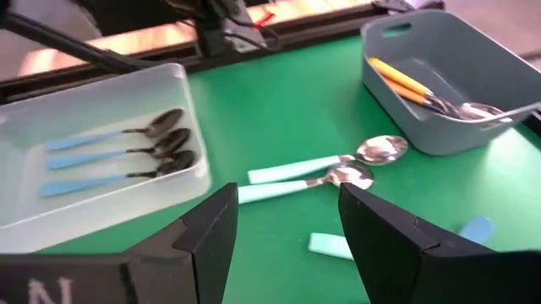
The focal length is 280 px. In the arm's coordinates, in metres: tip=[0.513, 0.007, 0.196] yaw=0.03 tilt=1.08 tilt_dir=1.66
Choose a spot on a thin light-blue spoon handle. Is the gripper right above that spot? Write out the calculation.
Thin light-blue spoon handle: at (55, 188)
Spot straight below the gripper: (301, 303)
Gap right in the picture ≈ -0.291 m
Gap up in the picture ≈ 0.125 m
Picture right, in the arm's axes = (cos(yaw), sin(yaw)) = (cos(0.03), sin(0.03)) = (1.000, 0.030)
Picture up, in the arm's axes = (-sin(yaw), cos(yaw)) = (-0.030, 1.000)
Move = gap right * picture right + gap up * picture up = -0.291 * (1.000, 0.030) + 0.125 * (-0.030, 1.000) = (-0.295, 0.116) m
New position = tip + move = (0.513, 0.007) + (-0.295, 0.116) = (0.218, 0.123) m
Length of the move = sqrt((-0.295)^2 + 0.116^2) = 0.317 m
Lined up (within 0.02 m)? 0.317 >= 0.02, so no
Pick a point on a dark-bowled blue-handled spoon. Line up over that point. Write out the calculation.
Dark-bowled blue-handled spoon: at (179, 161)
Spot straight below the gripper: (301, 303)
Gap right in the picture ≈ -0.135 m
Gap up in the picture ≈ 0.148 m
Picture right, in the arm's axes = (cos(yaw), sin(yaw)) = (cos(0.03), sin(0.03)) = (1.000, 0.030)
Picture up, in the arm's axes = (-sin(yaw), cos(yaw)) = (-0.030, 1.000)
Move = gap right * picture right + gap up * picture up = -0.135 * (1.000, 0.030) + 0.148 * (-0.030, 1.000) = (-0.139, 0.144) m
New position = tip + move = (0.513, 0.007) + (-0.139, 0.144) = (0.374, 0.151) m
Length of the move = sqrt((-0.139)^2 + 0.144^2) = 0.200 m
Lined up before moving (within 0.02 m)? 0.200 >= 0.02, so no
